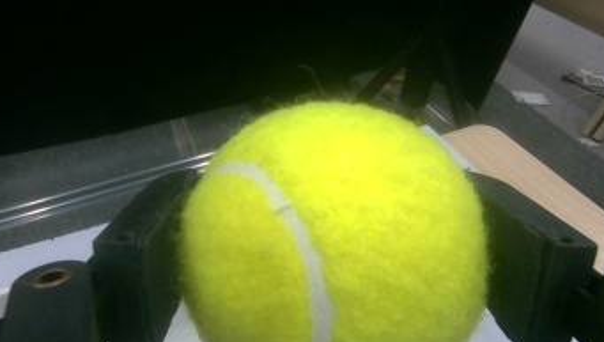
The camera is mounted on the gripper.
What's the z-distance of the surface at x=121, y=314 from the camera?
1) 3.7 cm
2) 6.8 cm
2)
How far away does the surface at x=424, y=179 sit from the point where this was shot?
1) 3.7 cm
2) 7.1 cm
2)
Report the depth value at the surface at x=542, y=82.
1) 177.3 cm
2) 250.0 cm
1)
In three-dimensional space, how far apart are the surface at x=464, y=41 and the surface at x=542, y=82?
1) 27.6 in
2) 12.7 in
1)
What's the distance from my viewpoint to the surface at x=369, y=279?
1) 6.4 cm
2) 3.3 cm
1)
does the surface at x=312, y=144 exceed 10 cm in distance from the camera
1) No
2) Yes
1)
